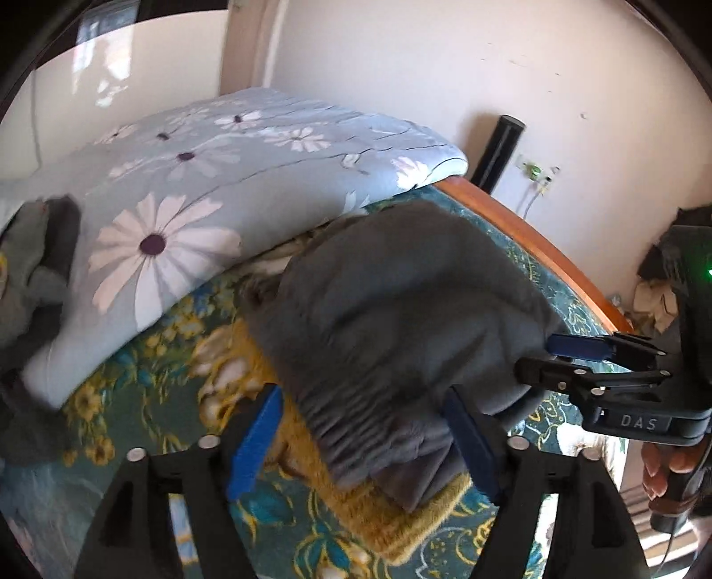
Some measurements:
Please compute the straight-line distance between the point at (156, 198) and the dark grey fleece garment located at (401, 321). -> roughly 14.6 inches
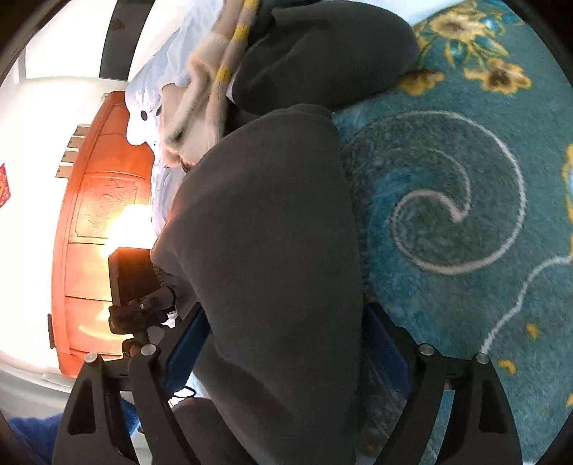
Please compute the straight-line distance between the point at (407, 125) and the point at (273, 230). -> roughly 3.9 inches
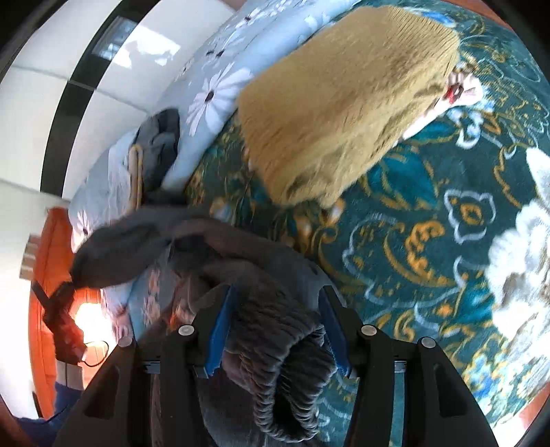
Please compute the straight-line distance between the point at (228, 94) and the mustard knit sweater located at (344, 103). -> roughly 11.2 inches
